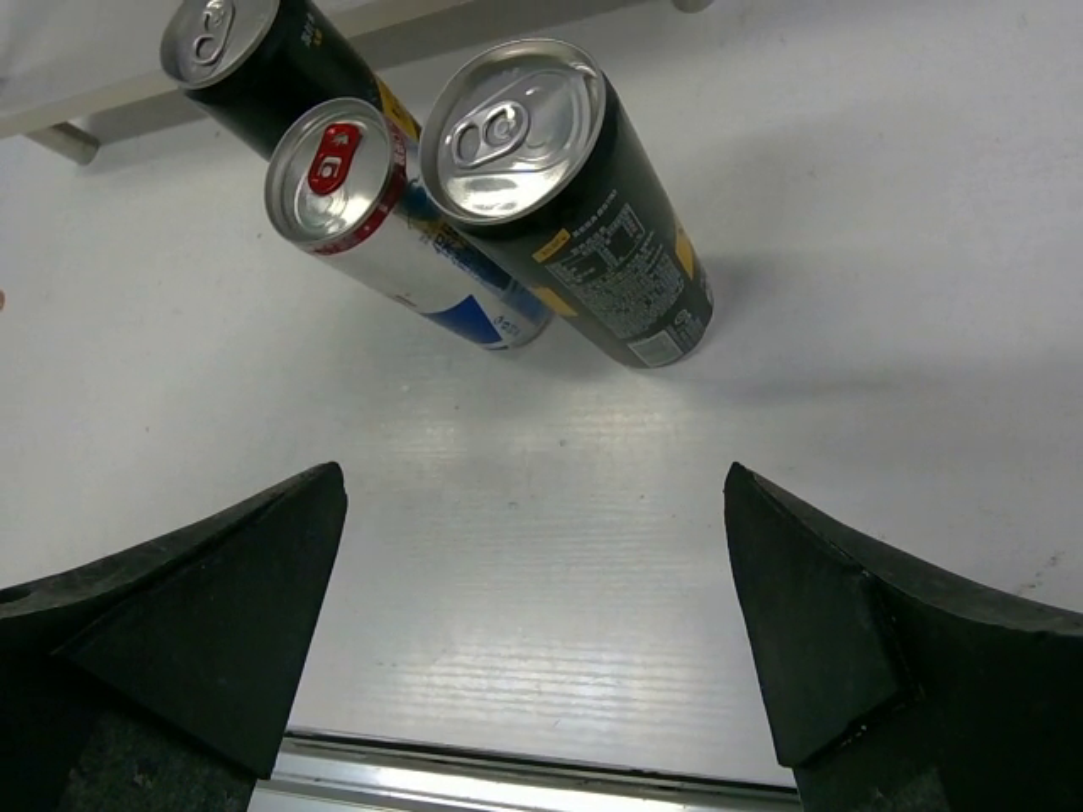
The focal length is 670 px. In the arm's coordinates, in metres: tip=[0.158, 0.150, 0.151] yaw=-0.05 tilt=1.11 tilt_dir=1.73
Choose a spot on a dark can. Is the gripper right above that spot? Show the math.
Dark can: at (535, 164)
Spot straight below the gripper: (682, 506)
Gap right in the picture ≈ -0.001 m
Gap up in the picture ≈ 0.081 m
Picture right, in the arm's axes = (cos(yaw), sin(yaw)) = (cos(-0.05), sin(-0.05)) = (0.999, -0.050)
Picture up, in the arm's axes = (-sin(yaw), cos(yaw)) = (0.050, 0.999)
Move = gap right * picture right + gap up * picture up = -0.001 * (0.999, -0.050) + 0.081 * (0.050, 0.999) = (0.003, 0.081) m
New position = tip + move = (0.158, 0.150) + (0.003, 0.081) = (0.161, 0.231) m
Distance to move = sqrt(0.003^2 + 0.081^2) = 0.081 m
Lined up (within 0.02 m)? 0.081 >= 0.02, so no
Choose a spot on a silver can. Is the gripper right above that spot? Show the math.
Silver can: at (344, 193)
Spot straight below the gripper: (682, 506)
Gap right in the picture ≈ -0.074 m
Gap up in the picture ≈ 0.094 m
Picture right, in the arm's axes = (cos(yaw), sin(yaw)) = (cos(-0.05), sin(-0.05)) = (0.999, -0.050)
Picture up, in the arm's axes = (-sin(yaw), cos(yaw)) = (0.050, 0.999)
Move = gap right * picture right + gap up * picture up = -0.074 * (0.999, -0.050) + 0.094 * (0.050, 0.999) = (-0.069, 0.098) m
New position = tip + move = (0.158, 0.150) + (-0.069, 0.098) = (0.089, 0.248) m
Distance to move = sqrt((-0.069)^2 + 0.098^2) = 0.120 m
Lined up (within 0.02 m)? 0.120 >= 0.02, so no
